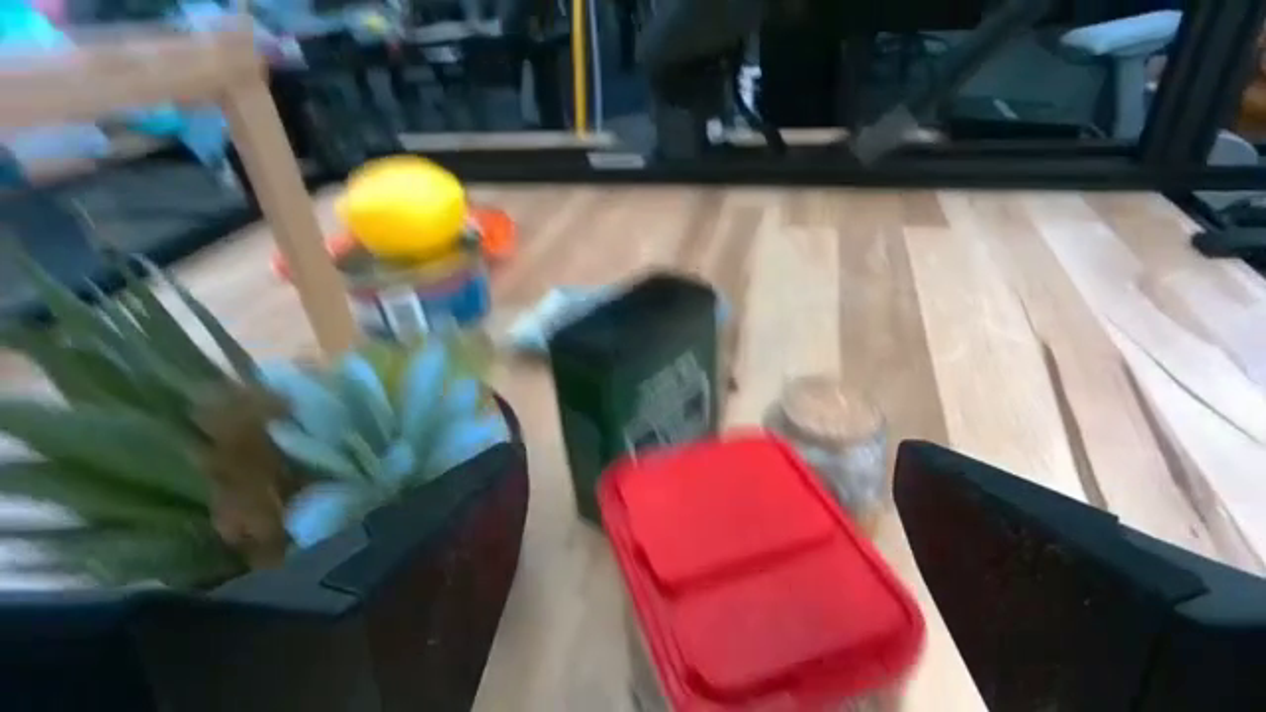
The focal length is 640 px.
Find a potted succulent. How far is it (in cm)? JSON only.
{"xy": [273, 507], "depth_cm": 14.2}
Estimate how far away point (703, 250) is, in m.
0.456
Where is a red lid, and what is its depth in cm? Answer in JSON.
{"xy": [780, 620], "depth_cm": 11.2}
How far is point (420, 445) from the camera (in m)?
0.150
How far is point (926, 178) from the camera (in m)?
0.531
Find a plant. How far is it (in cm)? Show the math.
Pixel: (388, 424)
Edge pixels: (288, 456), (502, 417)
Size in pixels = sqrt((502 - 288)^2 + (456 - 417)^2) = 218 px
Real size: about 4.7 cm
Distance from the camera = focal length * real size / size in pixels = 640 * 4.7 / 218 = 13.8 cm
